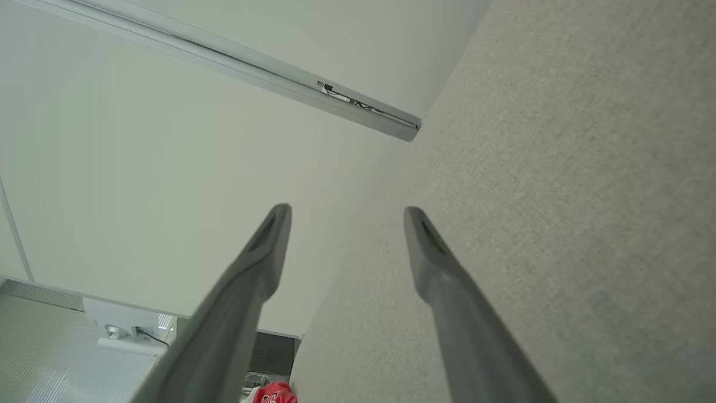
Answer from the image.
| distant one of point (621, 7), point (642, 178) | point (621, 7) |
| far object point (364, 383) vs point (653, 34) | point (364, 383) |
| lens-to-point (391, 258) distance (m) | 0.333 |
